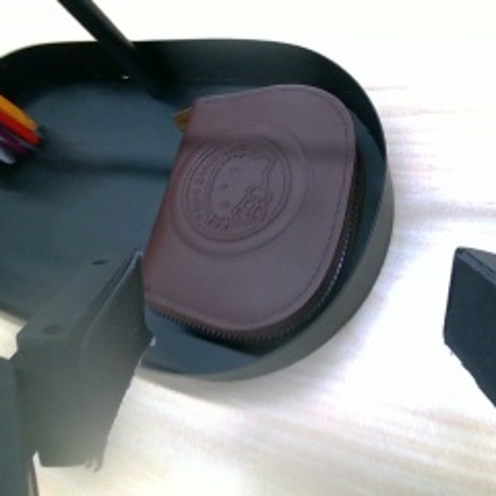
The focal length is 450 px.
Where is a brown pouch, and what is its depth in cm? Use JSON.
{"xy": [257, 215], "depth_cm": 18.0}
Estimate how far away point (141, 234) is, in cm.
22.9
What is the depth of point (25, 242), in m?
0.259
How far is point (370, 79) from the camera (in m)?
0.213
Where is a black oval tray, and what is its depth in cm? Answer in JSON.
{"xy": [3, 234], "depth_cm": 26.9}
